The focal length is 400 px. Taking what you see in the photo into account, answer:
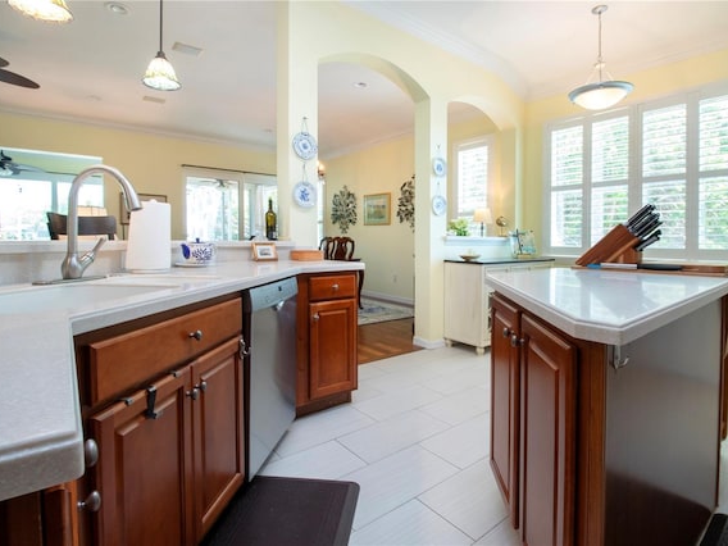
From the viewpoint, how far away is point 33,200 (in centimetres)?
566

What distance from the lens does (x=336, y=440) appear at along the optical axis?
2.04 m

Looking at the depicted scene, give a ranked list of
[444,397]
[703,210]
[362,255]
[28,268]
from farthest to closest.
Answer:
[362,255], [703,210], [444,397], [28,268]

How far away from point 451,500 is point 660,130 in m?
4.04

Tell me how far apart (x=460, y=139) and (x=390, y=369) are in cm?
374

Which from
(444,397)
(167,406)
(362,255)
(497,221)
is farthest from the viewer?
(362,255)

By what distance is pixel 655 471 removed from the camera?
0.99 meters

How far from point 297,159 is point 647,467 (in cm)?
236

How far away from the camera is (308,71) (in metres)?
2.69

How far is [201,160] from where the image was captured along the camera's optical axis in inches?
271

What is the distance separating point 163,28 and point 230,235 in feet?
13.8

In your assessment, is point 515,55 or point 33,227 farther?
point 33,227

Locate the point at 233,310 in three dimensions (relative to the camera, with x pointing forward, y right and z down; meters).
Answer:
(1.41, -0.46, 0.14)

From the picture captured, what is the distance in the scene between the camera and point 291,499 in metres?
1.57

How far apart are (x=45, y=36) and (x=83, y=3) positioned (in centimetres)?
85

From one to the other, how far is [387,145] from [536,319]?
19.3 ft

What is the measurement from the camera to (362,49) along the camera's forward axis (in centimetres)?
305

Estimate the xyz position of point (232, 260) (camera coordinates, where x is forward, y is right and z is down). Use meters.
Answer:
(2.39, -0.79, -0.07)

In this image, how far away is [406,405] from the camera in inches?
97.1

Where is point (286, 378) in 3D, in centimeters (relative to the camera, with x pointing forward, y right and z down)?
(197, -39, 53)

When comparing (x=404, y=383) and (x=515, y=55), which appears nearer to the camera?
(x=404, y=383)

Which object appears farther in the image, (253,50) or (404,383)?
(253,50)

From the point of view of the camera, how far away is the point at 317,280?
221 cm
